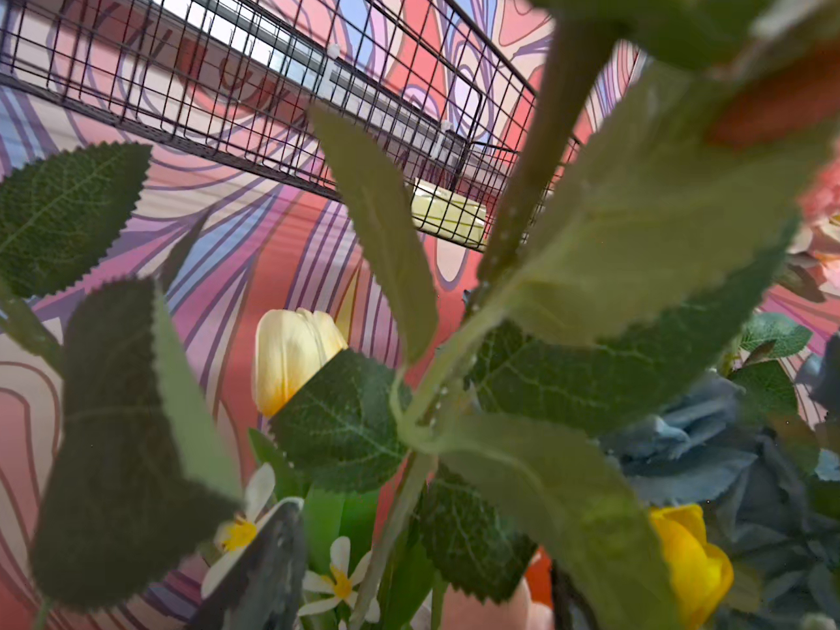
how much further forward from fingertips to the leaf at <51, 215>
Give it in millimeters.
41mm.
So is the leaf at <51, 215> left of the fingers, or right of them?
Left.
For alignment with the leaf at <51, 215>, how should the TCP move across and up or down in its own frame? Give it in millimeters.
92mm to the left, 52mm up.
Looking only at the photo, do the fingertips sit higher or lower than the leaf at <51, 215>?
Lower.
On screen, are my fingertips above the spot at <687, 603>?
Yes.
